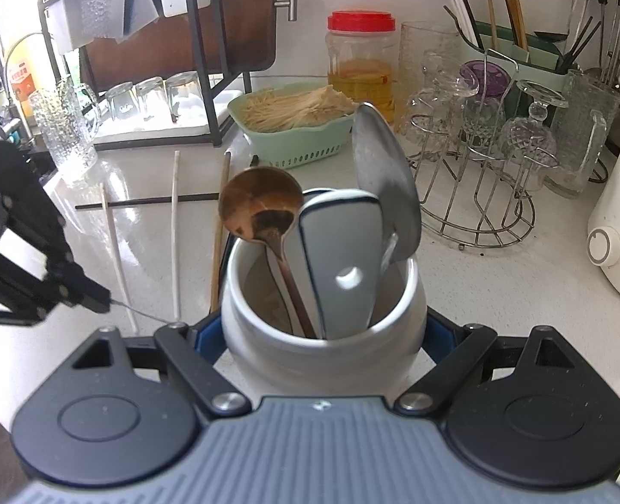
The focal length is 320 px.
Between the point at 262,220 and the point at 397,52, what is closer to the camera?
the point at 262,220

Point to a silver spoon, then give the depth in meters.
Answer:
(382,182), 0.093 meters

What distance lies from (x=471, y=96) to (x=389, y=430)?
0.302m

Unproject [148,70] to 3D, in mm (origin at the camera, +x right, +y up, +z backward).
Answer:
(-275, 297, -419)

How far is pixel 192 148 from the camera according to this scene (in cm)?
41.5

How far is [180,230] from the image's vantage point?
305 mm

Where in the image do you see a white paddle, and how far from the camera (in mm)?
(339,243), 80 mm

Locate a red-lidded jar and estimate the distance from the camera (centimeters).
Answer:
[361, 62], 36.1 centimeters

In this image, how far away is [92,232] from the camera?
311 mm

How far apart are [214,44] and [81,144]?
0.259m

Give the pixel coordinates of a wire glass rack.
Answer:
(477,174)

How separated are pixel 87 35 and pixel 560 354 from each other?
590 millimetres

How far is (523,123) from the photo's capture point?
25.7 cm

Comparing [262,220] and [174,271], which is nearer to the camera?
[262,220]

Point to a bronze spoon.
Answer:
(258, 208)

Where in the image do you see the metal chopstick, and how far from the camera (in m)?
(142,311), 0.241 m

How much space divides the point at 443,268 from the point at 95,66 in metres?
0.630

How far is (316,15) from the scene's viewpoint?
387 mm

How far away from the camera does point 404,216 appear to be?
93mm

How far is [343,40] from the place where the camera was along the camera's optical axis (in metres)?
0.343

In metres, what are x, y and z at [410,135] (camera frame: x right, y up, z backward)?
(0.137, 0.158, -0.400)

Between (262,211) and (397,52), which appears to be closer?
(262,211)

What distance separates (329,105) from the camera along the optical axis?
298 millimetres
